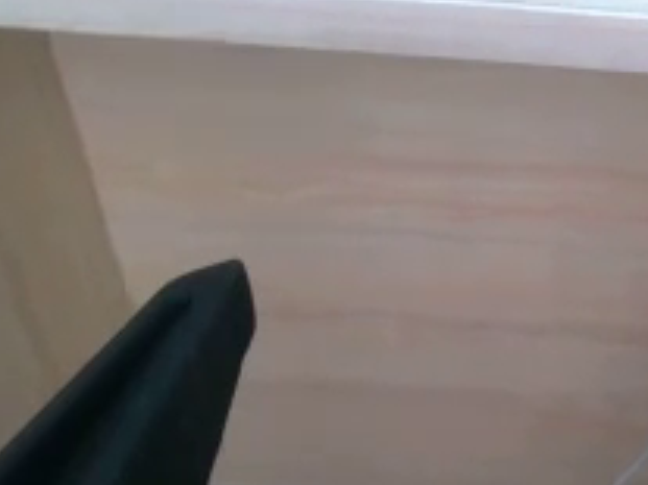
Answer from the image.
Query: Between point (565,107) and point (108,57), what's the distance in metres? No need to be exact. Just the number.
Result: 0.37
Query: Looking at this photo, what's the depth of point (565,107) in metres? No need to be exact. Just the number.
Result: 0.86
Query: What depth would a depth sensor at the camera report for point (633,264) in metres? No need to be exact. Just the number.
Result: 0.95
Query: Find the distance between point (586,270) and the camera. Give it in metres. No need to be exact. Just the number.
Result: 0.97
Query: Under 0.39 m from the camera, point (108,57)? Yes or no?
Result: no
